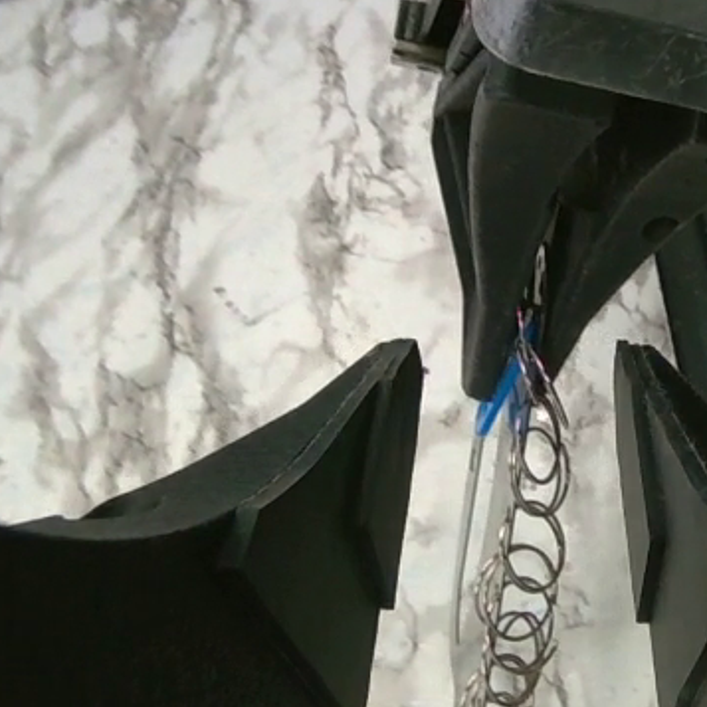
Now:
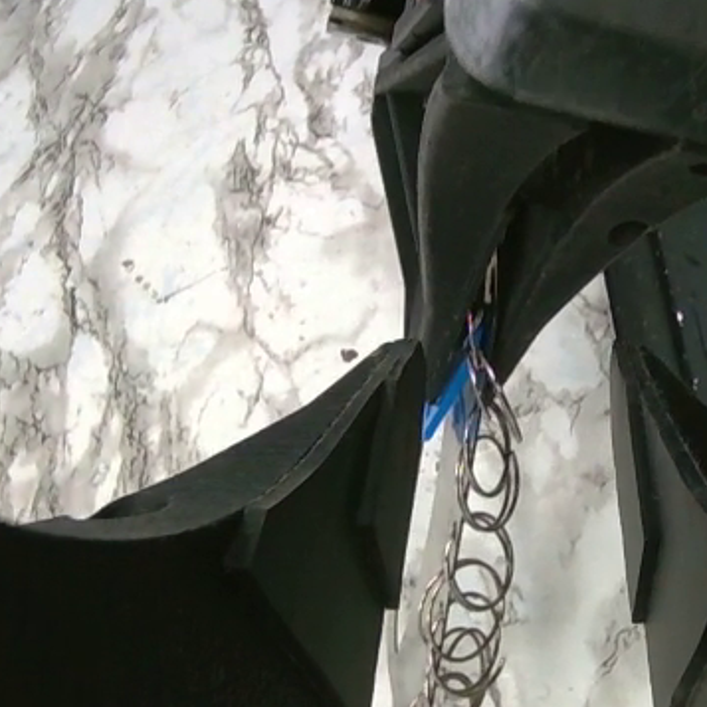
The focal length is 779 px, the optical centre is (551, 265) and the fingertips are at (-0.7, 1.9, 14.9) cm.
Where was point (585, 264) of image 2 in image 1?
[623, 260]
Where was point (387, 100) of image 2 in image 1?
[444, 121]
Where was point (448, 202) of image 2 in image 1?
[495, 202]
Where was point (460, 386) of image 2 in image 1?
[513, 380]
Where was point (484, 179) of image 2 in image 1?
[525, 177]
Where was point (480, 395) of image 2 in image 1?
[531, 387]
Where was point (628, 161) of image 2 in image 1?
[653, 157]
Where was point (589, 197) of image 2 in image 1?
[622, 195]
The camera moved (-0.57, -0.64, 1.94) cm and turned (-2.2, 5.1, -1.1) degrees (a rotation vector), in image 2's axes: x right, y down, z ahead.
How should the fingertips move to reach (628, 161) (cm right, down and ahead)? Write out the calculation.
Match in image 1: (653, 157)
Lens distortion: small
With the camera's turn undone = (653, 157) rotated by (2.2, -5.1, 1.1) degrees = (586, 129)
Disparity in x = 586 - 628 = -42 px
Pixels from centre = 586 - 551 = 35 px
Depth = (focal length × move right - pixels from centre × move ahead) / disparity = (779 × (-0.57) - 35 × 1.94) / (-42) = (-444.03 - 67.9) / (-42) = -511.93 / (-42) = 12.2 cm
Right of the camera = (x - centre x) × depth / focal length = (628 - 551) × 12.2 / 779 = 1.2 cm
Down from the camera = (y - centre y) × depth / focal length = (161 - 265) × 12.2 / 779 = -1.6 cm
Offset = (right, down, depth) - fingertips = (1.2, -1.6, 12.2) - (-0.7, 1.9, 14.9) = (1.9, -3.5, -2.7) cm
Between the fingers? no
